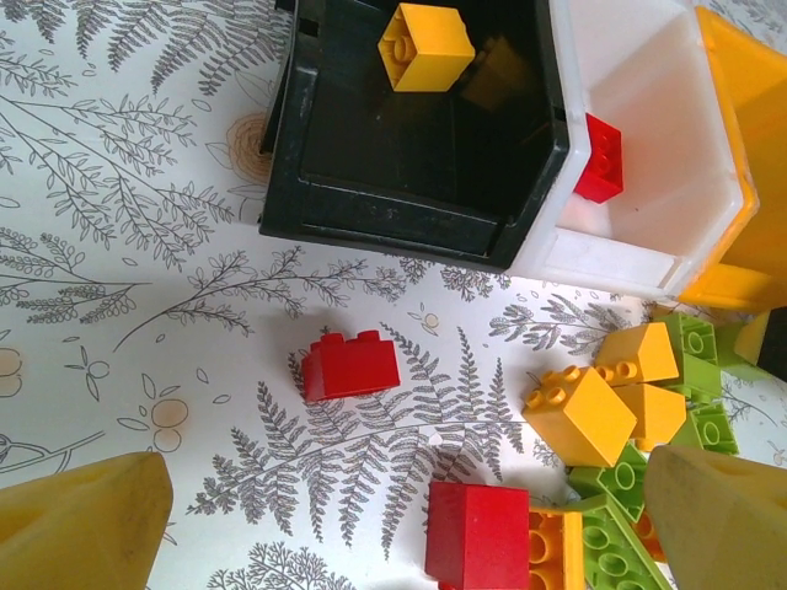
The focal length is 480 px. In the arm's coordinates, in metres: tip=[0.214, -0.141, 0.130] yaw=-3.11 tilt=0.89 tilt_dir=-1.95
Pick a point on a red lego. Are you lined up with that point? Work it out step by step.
Red lego: pixel (476, 529)
Going straight down, the gripper lands at: (278, 468)
Gap right in the picture ≈ 0.074 m
Gap up in the picture ≈ -0.023 m
Picture right, in the arm's axes = (cos(yaw), sin(yaw)) = (cos(-3.11), sin(-3.11)) = (-1.000, -0.032)
Picture up, in the arm's axes = (-sin(yaw), cos(yaw)) = (0.032, -1.000)
Move = gap right × picture right + gap up × picture up = 0.074 × (-1.000, -0.032) + (-0.023) × (0.032, -1.000) = (-0.075, 0.021) m
Target = tip + move = (0.214, -0.141) + (-0.075, 0.021) = (0.139, -0.120) m
Distance to move = √((-0.075)² + 0.021²) = 0.078 m
Lined up (within 0.02 m)? 0.078 ≥ 0.02, so no
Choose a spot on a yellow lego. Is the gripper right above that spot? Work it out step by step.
Yellow lego: pixel (424, 46)
Going straight down, the gripper lands at: (278, 468)
Gap right in the picture ≈ 0.053 m
Gap up in the picture ≈ 0.208 m
Picture right, in the arm's axes = (cos(yaw), sin(yaw)) = (cos(-3.11), sin(-3.11)) = (-1.000, -0.032)
Picture up, in the arm's axes = (-sin(yaw), cos(yaw)) = (0.032, -1.000)
Move = gap right × picture right + gap up × picture up = 0.053 × (-1.000, -0.032) + 0.208 × (0.032, -1.000) = (-0.046, -0.210) m
Target = tip + move = (0.214, -0.141) + (-0.046, -0.210) = (0.168, -0.351) m
Distance to move = √((-0.046)² + (-0.210)²) = 0.215 m
Lined up (within 0.02 m)? 0.215 ≥ 0.02, so no
